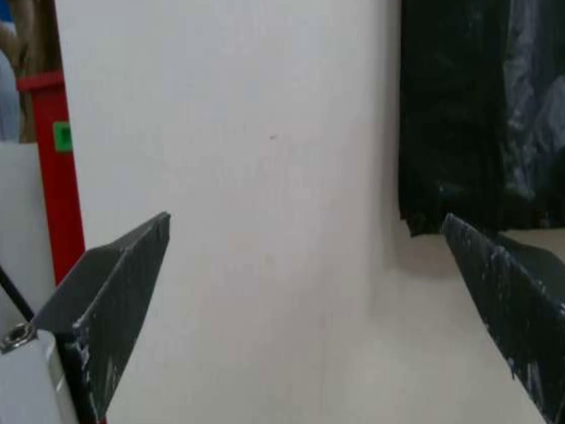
depth of the point at x=53, y=223
(in cm) 58.1
How much extra distance from the camera does the point at x=40, y=190 have compared with the point at x=535, y=14, in cm? 31.2
Tell me the distance between the point at x=535, y=14 and the point at x=254, y=330. (in cm) 41.4
Depth of the point at x=312, y=129 from the viewer, in cm? 40.1
Is the point at x=32, y=248 set back farther from the camera than the point at x=254, y=330? Yes.
Is it more than 80 cm from the camera to the point at x=242, y=135? No.
Tell me the distance between the point at x=32, y=248 and the point at x=53, y=223. (in cm) 13.5
